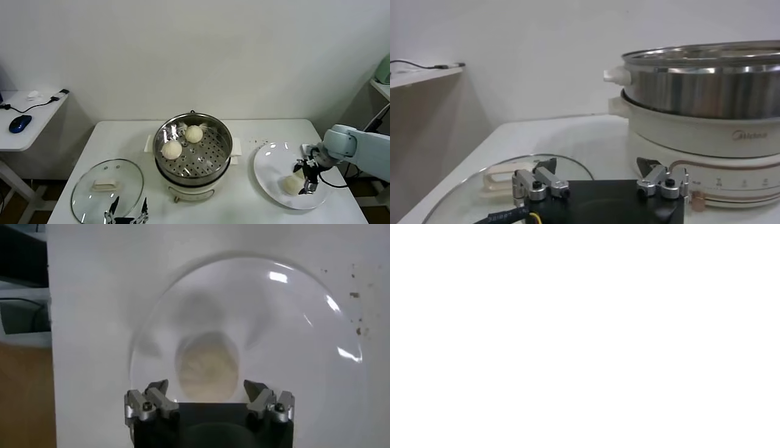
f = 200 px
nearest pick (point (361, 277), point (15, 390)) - Point (361, 277).
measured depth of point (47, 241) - 27 centimetres.
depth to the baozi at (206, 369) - 28 centimetres.
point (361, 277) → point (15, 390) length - 128 centimetres.
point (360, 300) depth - 30 centimetres.
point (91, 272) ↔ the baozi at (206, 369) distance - 21 centimetres.
